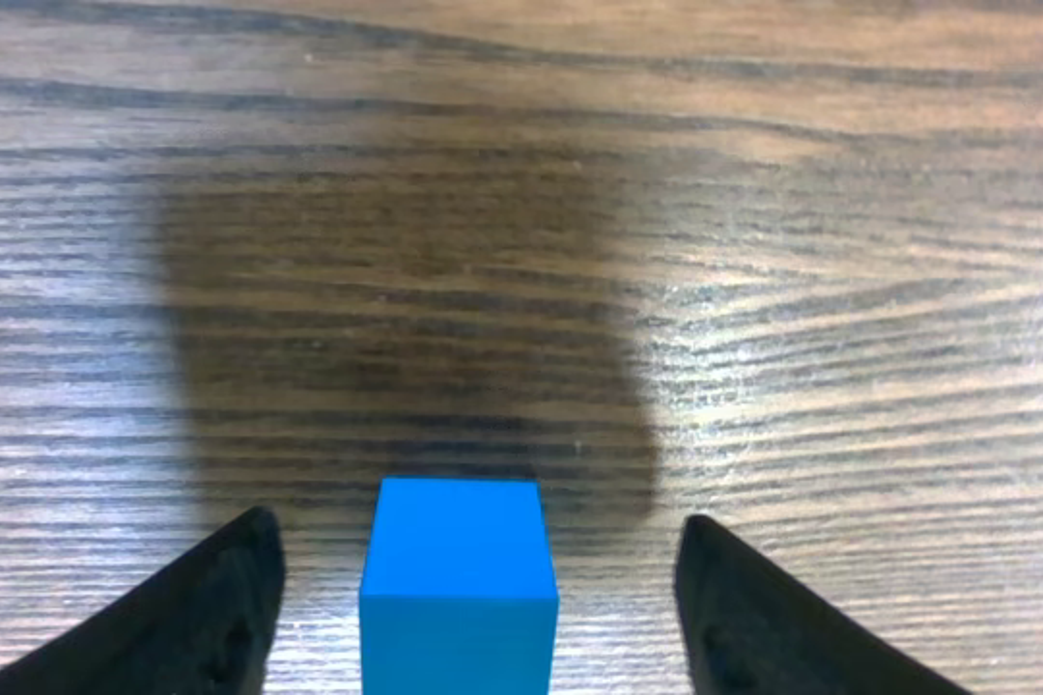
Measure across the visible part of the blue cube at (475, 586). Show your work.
Actual span ≈ 2.5 cm
Opposite edges: (362, 586), (555, 586)
Span in the image = 555 - 362 = 193 px
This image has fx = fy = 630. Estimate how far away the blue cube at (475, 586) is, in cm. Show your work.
Depth = focal length × actual span / span in the image = 630 × 2.5 / 193 = 8.2 cm
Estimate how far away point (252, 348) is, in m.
0.094
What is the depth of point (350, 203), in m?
0.087
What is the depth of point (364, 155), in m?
0.085
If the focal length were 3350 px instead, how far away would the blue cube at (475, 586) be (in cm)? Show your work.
Depth = focal length × actual span / span in the image = 3350 × 2.5 / 193 = 43.4 cm
